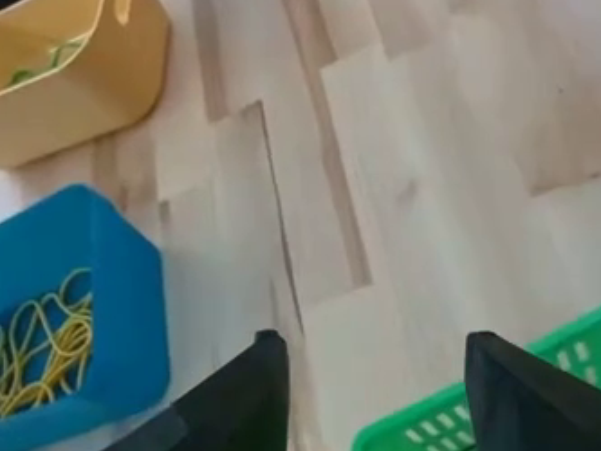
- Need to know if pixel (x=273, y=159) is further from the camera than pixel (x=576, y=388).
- Yes.
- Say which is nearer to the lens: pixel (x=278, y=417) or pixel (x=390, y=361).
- Pixel (x=278, y=417) is in front.
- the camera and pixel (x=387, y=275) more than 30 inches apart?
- No.
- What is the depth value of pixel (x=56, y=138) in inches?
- 17.5 inches, roughly.
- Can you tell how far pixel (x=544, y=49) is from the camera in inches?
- Depth: 12.3 inches.
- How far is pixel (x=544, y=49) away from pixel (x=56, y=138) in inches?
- 13.4 inches
